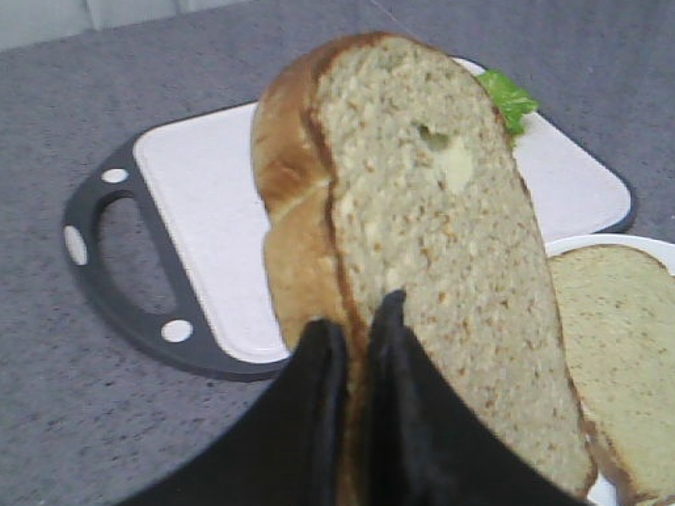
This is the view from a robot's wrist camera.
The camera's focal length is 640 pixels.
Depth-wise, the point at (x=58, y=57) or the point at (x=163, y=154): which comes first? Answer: The point at (x=163, y=154).
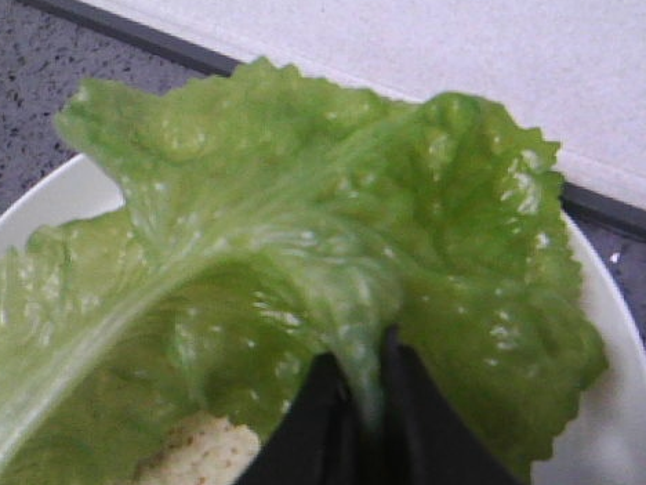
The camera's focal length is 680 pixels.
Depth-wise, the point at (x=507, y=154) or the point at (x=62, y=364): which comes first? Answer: The point at (x=62, y=364).
